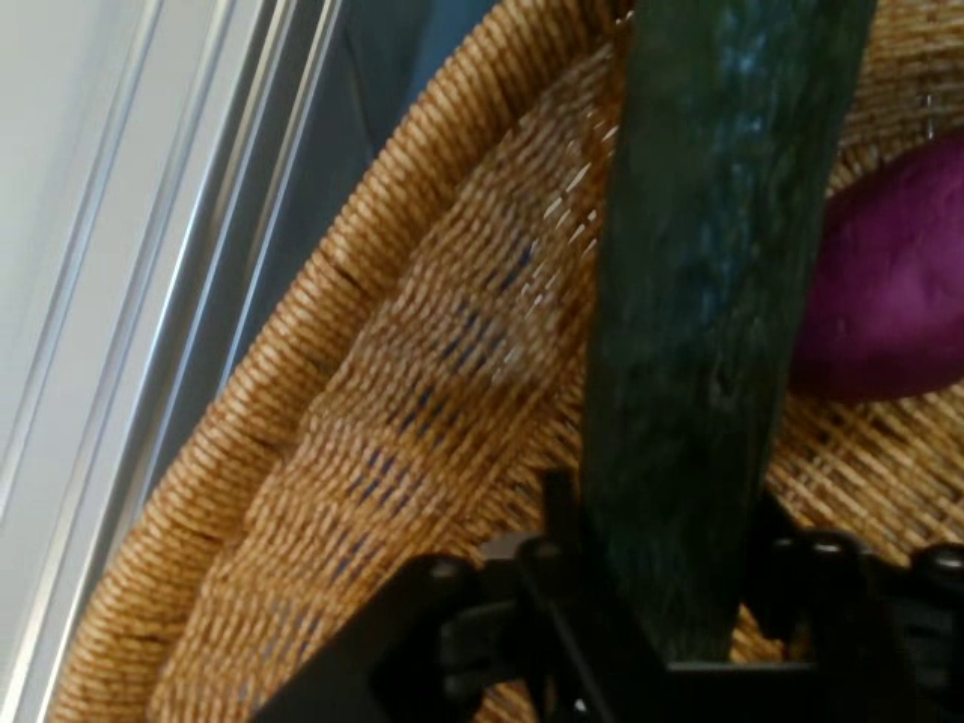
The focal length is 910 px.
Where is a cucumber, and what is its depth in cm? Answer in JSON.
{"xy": [741, 86], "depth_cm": 14.2}
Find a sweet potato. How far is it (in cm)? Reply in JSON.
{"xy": [881, 330], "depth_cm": 17.8}
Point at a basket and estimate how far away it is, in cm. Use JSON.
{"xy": [389, 420], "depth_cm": 21.9}
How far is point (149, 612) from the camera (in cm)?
20.3
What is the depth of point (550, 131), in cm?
20.1
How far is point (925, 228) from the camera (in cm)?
17.4
